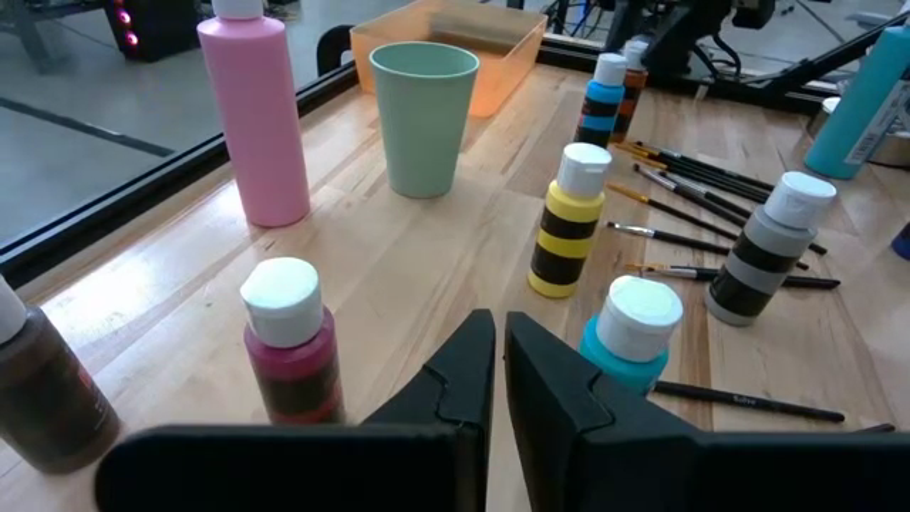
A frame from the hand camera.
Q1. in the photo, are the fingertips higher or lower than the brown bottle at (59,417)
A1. The fingertips are higher in the photo.

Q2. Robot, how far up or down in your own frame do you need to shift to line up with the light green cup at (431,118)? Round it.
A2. About 4cm up.

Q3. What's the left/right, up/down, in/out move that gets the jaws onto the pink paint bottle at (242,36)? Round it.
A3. 14cm left, 9cm up and 19cm forward, gripper frame.

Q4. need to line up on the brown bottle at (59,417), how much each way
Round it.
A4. You'd go 18cm left and 7cm down.

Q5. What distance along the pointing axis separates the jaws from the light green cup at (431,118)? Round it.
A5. 26cm ahead.

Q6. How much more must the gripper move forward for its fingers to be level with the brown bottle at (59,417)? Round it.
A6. Something like 6cm.

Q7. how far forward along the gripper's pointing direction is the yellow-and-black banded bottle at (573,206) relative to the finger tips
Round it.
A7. 17cm more.

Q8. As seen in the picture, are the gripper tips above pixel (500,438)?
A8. Yes.

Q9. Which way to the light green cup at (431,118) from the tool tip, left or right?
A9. Going by the photo, left.

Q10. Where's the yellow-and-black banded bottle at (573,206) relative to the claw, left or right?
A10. The answer is right.

